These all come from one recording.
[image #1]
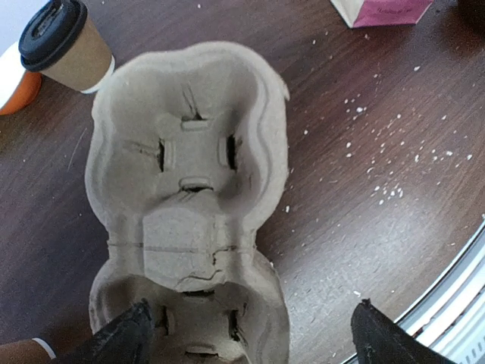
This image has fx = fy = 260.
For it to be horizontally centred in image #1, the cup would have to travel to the right.
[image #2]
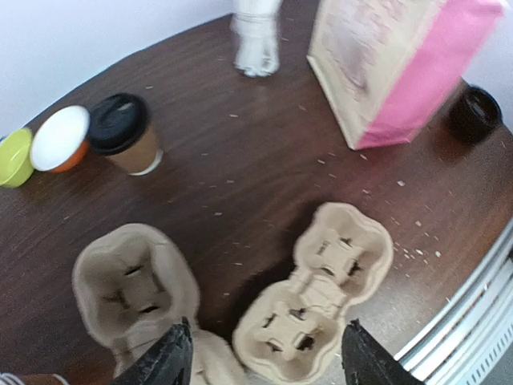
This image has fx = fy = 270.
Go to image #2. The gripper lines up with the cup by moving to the left.
